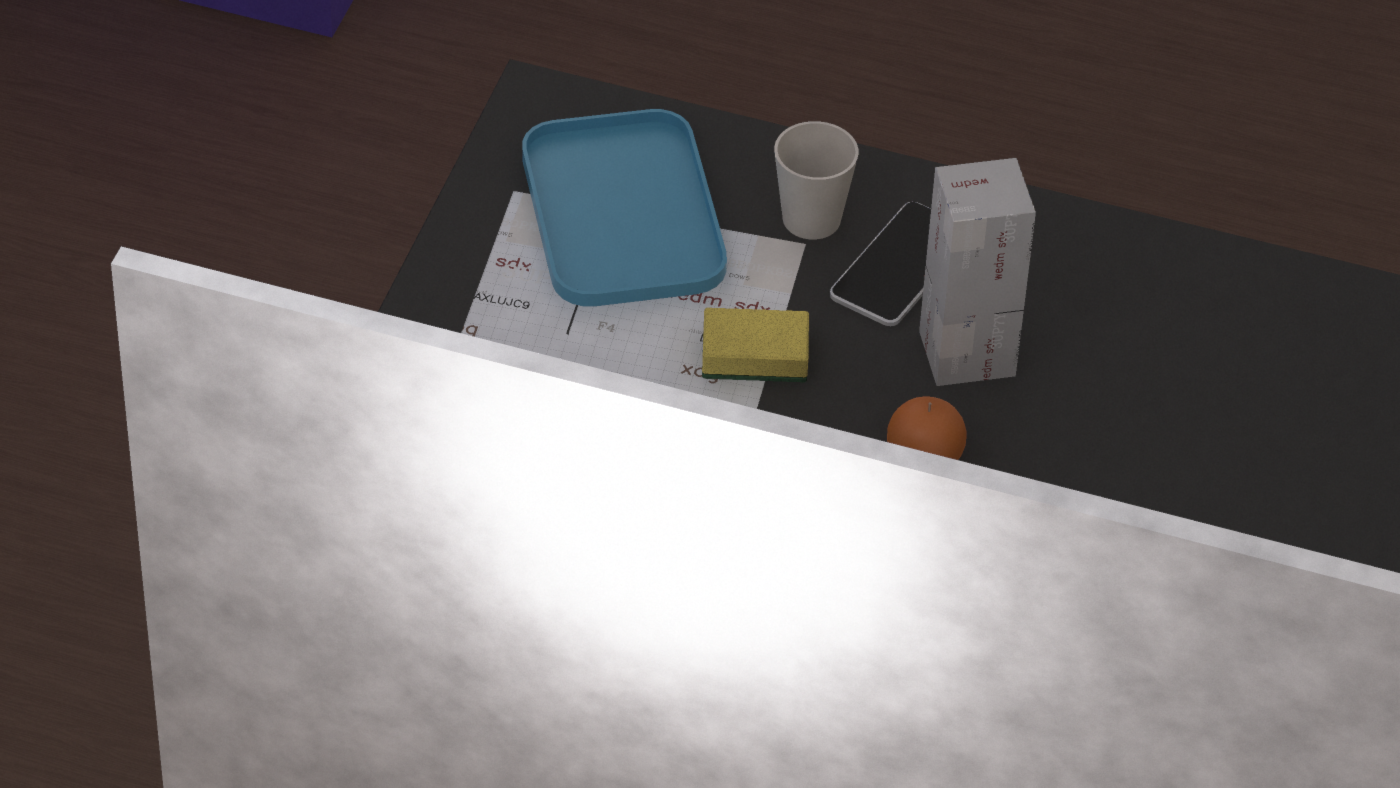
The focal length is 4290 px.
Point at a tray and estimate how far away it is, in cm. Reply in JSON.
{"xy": [623, 208], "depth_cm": 417.4}
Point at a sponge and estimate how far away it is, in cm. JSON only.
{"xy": [755, 345], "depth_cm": 401.3}
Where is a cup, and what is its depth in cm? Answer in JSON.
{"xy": [814, 177], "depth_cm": 408.4}
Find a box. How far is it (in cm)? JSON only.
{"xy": [976, 271], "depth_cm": 392.4}
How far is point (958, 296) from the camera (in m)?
3.94
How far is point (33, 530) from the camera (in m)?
4.71
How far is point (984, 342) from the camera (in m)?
4.00
